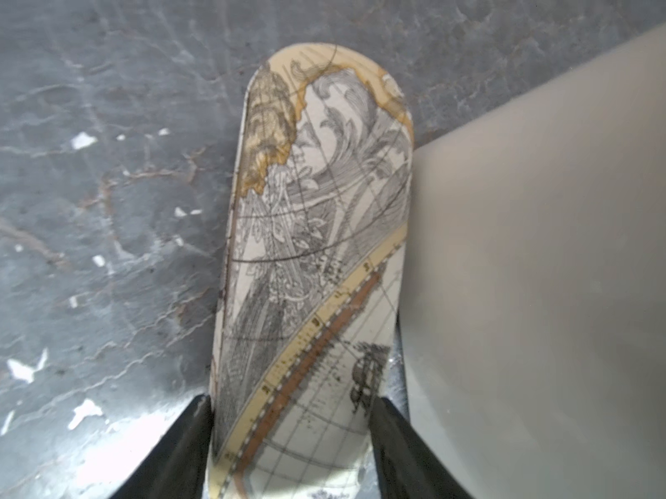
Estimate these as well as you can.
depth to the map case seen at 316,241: 8 cm.
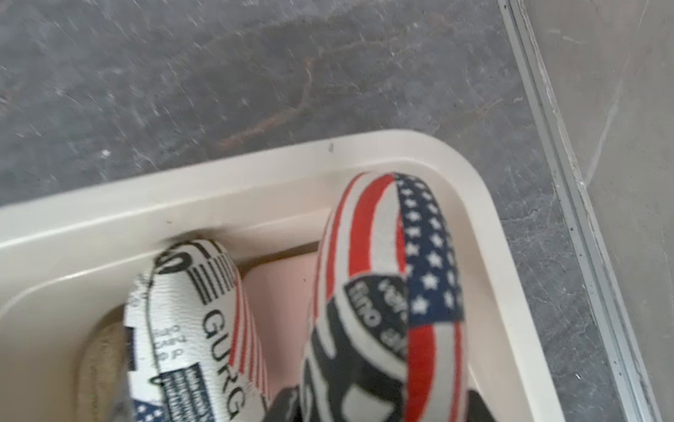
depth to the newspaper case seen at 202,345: 17 cm.
